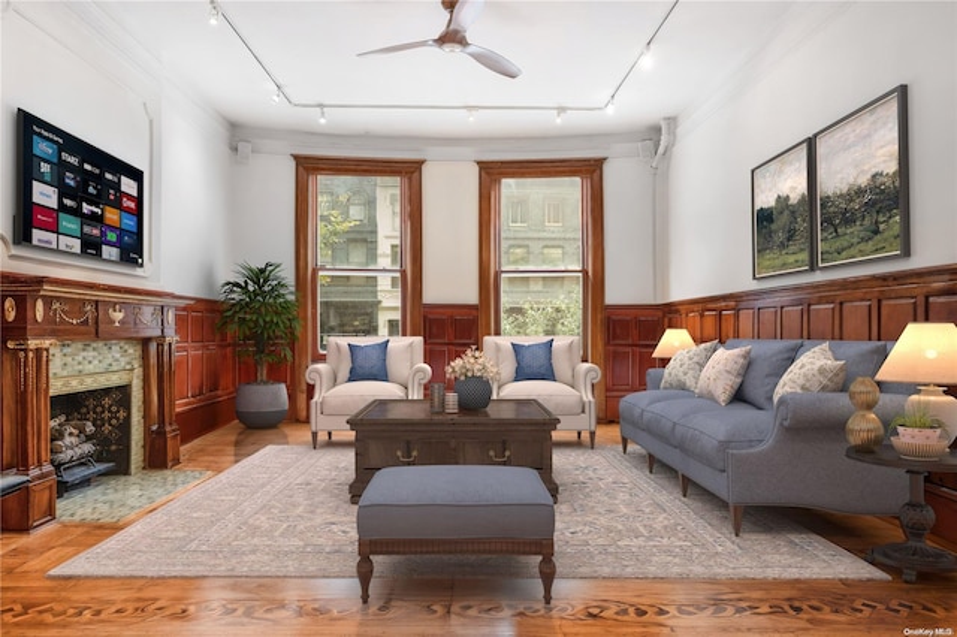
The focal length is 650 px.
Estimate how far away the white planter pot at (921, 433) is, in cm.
274.5
